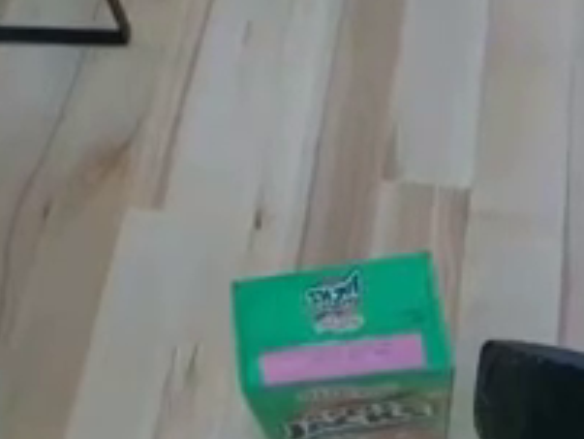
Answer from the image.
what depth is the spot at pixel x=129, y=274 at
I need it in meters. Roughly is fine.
0.49 m.
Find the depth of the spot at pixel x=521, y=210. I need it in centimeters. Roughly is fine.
48 cm.
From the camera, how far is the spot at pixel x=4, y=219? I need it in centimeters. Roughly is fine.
51 cm.
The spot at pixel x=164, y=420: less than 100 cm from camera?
Yes.
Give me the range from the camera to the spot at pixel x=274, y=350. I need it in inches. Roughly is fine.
13 in.
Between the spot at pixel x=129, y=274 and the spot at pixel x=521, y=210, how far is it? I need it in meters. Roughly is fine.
0.20 m.
